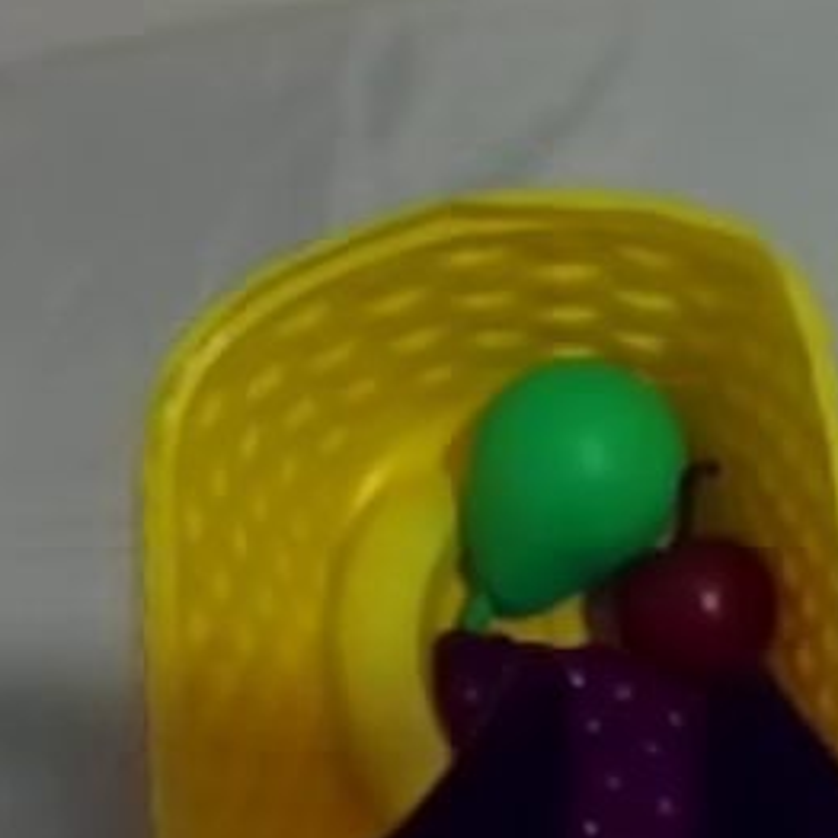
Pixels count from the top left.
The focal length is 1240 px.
Q1. To widen the gap between the banana at (388, 641) and the small red fruit at (698, 602) by moving only the small red fruit at (698, 602), should it be shoved right or left in the image?
A1. Right.

Q2. Once the picture is given a quarter turn to the right, is the pear at (570, 481) positioned higher or lower than the banana at (388, 641)?
A2. Lower.

Q3. Reading the picture like a line of English text, which of the small red fruit at (698, 602) or the pear at (570, 481) would you reach first?
A3. The pear.

Q4. Sorting the banana at (388, 641) and the pear at (570, 481) by pixel row counted from the top, largest first, which ends up first in the list: the banana at (388, 641) or the pear at (570, 481)?
A4. The banana.

Q5. In standard image coordinates, where y grows downward, which of the pear at (570, 481) or the banana at (388, 641) has the larger y value?
A5. The banana.

